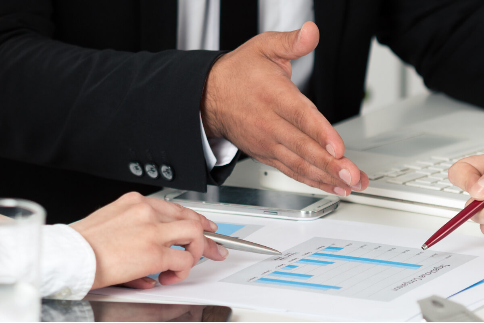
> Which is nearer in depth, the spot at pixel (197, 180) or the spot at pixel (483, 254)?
The spot at pixel (483, 254).
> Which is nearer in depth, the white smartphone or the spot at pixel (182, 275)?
The spot at pixel (182, 275).
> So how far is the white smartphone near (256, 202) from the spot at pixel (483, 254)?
About 18.9 centimeters.
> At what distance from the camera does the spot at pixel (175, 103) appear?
About 67.3 centimeters.
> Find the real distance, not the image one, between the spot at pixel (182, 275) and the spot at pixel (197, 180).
About 16.8 centimeters.
